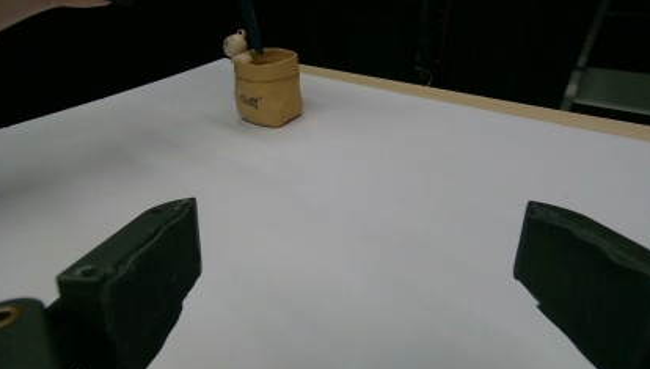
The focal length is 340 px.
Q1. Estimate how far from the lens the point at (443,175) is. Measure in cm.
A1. 31.4 cm

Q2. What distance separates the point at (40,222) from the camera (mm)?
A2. 297 mm

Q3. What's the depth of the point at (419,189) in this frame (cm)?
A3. 29.9 cm

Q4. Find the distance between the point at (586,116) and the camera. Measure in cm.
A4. 43.6 cm

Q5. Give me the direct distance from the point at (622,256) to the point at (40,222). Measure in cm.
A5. 38.6 cm

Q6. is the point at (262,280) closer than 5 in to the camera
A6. No

